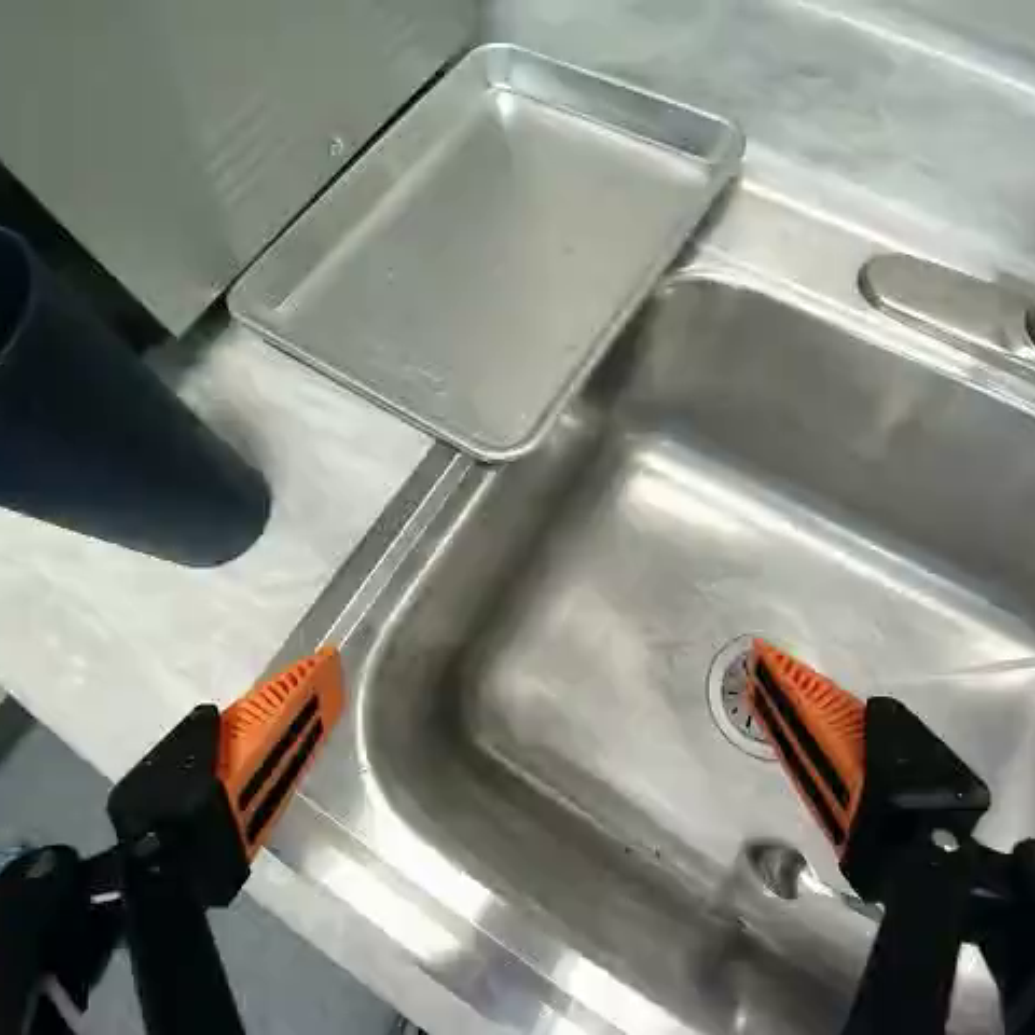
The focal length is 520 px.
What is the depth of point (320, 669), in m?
0.165
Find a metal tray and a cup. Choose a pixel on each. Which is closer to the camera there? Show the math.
Metal tray: at (503, 240), depth ≈ 37.9 cm
Cup: at (72, 421), depth ≈ 18.0 cm
Compare the depths: 18.0 < 37.9
Closer: cup
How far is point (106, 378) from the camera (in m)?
0.190
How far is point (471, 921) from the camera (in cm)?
24.6
